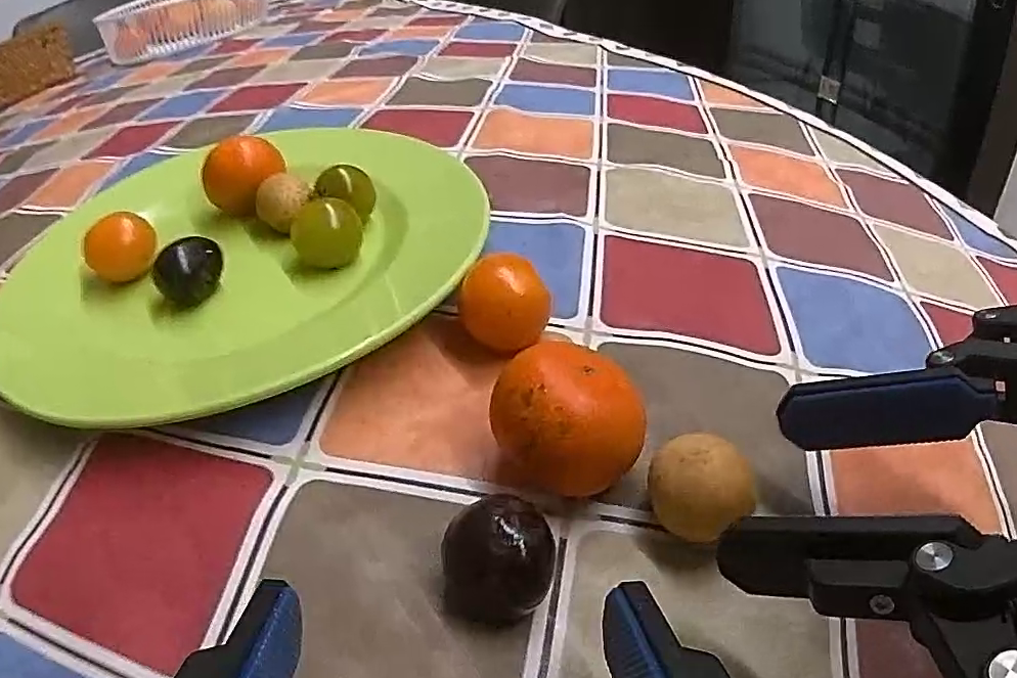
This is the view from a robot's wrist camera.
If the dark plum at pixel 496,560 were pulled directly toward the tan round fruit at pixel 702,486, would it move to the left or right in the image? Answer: right
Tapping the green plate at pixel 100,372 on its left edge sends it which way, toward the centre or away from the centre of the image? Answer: toward the centre
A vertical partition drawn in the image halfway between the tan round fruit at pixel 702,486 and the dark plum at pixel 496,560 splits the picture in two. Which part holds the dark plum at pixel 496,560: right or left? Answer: left
